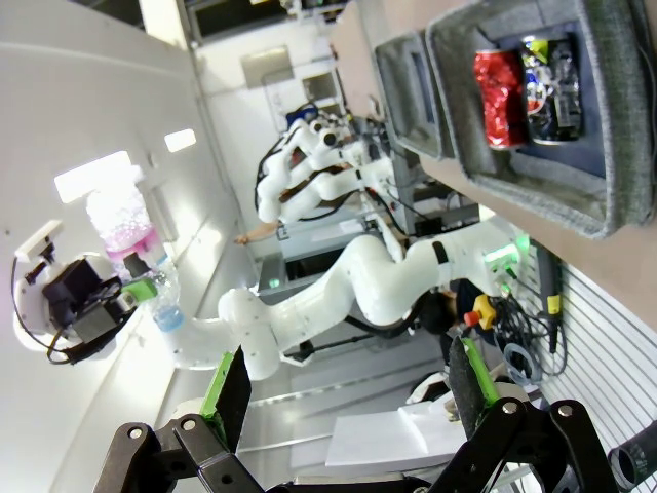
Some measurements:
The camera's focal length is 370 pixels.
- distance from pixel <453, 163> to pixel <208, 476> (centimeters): 73.8
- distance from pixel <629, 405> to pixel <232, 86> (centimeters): 558.6
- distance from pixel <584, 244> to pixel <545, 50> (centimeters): 22.1
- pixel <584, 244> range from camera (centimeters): 36.0
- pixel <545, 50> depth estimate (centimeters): 26.5
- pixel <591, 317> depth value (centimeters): 55.1
